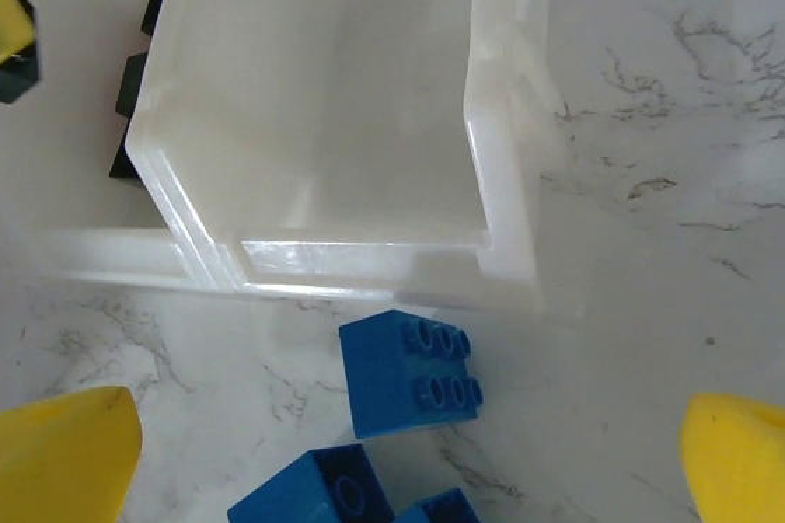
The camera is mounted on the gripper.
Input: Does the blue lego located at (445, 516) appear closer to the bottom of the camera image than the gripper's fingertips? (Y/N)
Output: Y.
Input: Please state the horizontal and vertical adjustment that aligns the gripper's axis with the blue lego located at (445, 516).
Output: Correction is 1.0 centimetres to the right and 7.9 centimetres down.
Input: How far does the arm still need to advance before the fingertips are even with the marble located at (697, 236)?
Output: Looks like 8.1 centimetres.
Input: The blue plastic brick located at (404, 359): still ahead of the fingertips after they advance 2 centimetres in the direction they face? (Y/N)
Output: Y
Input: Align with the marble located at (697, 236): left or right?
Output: From what I can see, right.
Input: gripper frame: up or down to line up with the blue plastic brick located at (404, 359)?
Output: In gripper coordinates, pointing straight at the blue plastic brick located at (404, 359) requires the gripper to move down.
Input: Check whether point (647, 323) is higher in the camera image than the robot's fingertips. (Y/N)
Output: Y.
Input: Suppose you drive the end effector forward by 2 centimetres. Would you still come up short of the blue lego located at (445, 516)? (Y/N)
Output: Y
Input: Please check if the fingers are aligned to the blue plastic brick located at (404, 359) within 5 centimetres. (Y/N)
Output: Y
